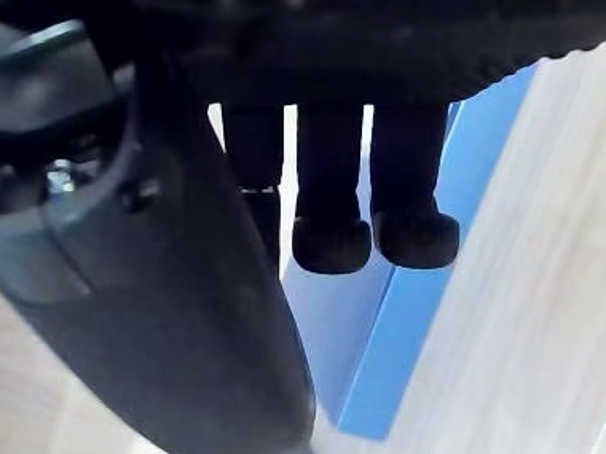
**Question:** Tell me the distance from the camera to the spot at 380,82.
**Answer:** 0.075m

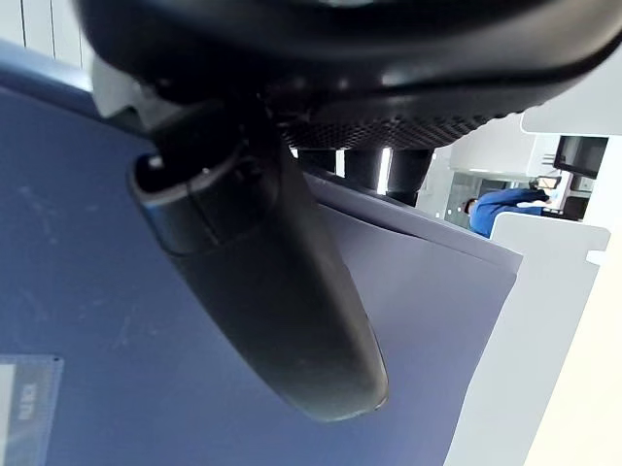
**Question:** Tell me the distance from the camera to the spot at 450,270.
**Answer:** 0.142m

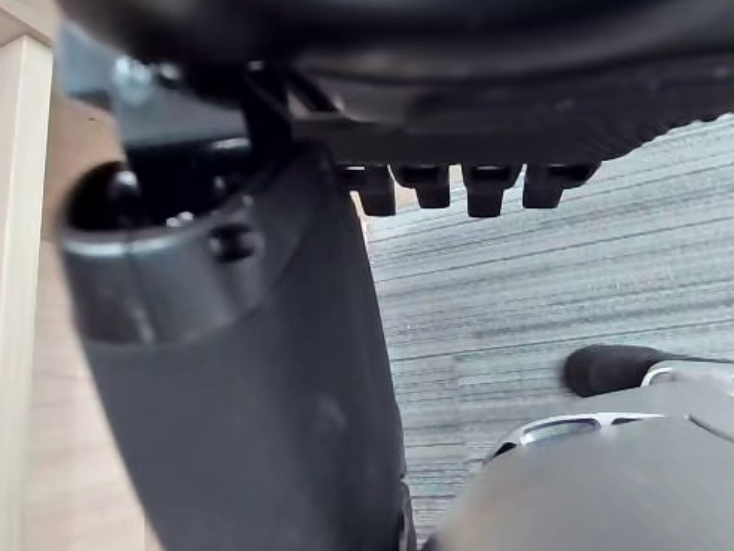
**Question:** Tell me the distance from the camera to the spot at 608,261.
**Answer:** 0.531m

